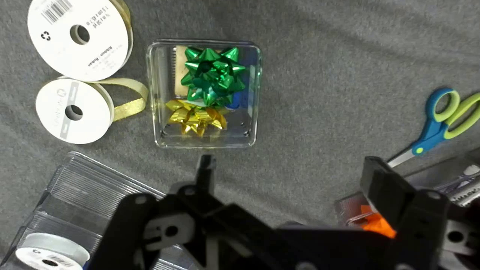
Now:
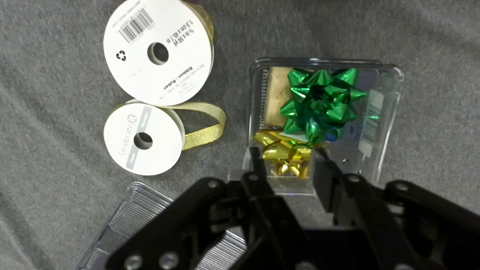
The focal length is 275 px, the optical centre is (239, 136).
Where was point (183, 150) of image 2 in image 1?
[113, 122]
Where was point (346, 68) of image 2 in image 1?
[230, 47]
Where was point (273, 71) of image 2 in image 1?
[177, 50]
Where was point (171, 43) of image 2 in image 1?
[90, 25]
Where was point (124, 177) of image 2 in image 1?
[61, 147]
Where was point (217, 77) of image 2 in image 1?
[138, 56]
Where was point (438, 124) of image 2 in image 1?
[324, 95]
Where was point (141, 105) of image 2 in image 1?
[69, 80]
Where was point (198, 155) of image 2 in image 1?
[128, 125]
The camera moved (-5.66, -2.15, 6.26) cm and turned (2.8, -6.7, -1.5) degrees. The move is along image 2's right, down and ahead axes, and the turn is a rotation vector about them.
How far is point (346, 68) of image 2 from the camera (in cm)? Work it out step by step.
In image 1: (230, 47)
Lens distortion: small
With the camera's turn undone = (230, 47) rotated by (-2.8, 6.7, 1.5) degrees = (264, 62)
Disparity in x = 264 - 346 = -82 px
Pixels from centre = 264 - 239 = 25 px
Depth = (focal length · move right - pixels from centre · move ahead) / disparity = (275 · (-5.66) - 25 · 6.26) / (-82) = (-1556.5 - 156.5) / (-82) = -1713 / (-82) = 20.9 cm
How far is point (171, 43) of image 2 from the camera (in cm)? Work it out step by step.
In image 1: (90, 25)
Lens distortion: small
With the camera's turn undone = (90, 25) rotated by (-2.8, 6.7, 1.5) degrees = (134, 42)
Disparity in x = 134 - 171 = -37 px
Pixels from centre = 134 - 239 = -105 px
Depth = (focal length · move right - pixels from centre · move ahead) / disparity = (275 · (-5.66) - (-105) · 6.26) / (-37) = (-1556.5 - (-657.3)) / (-37) = -899.2 / (-37) = 24.3 cm
